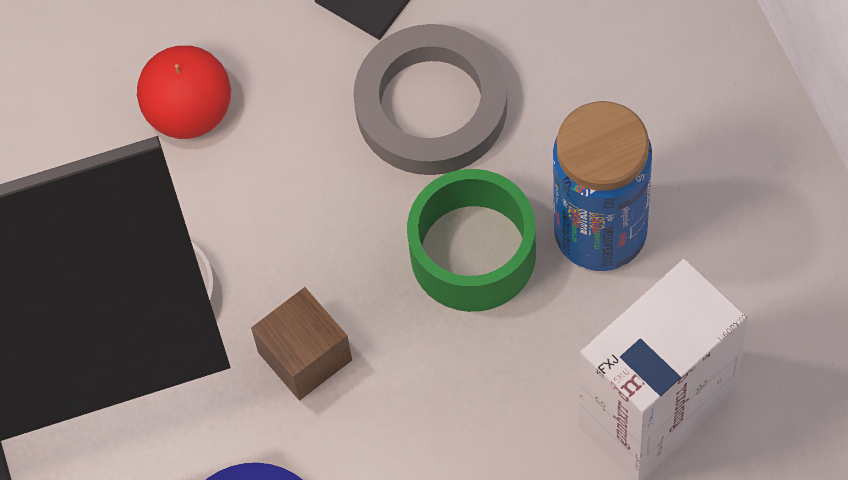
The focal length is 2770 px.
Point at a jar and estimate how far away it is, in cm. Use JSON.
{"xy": [601, 185], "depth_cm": 187.8}
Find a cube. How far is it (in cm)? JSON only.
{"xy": [302, 343], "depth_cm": 195.0}
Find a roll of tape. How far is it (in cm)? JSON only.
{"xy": [468, 195], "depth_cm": 202.1}
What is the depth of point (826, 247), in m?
2.012
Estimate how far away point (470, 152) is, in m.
2.035
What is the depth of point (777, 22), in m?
2.065
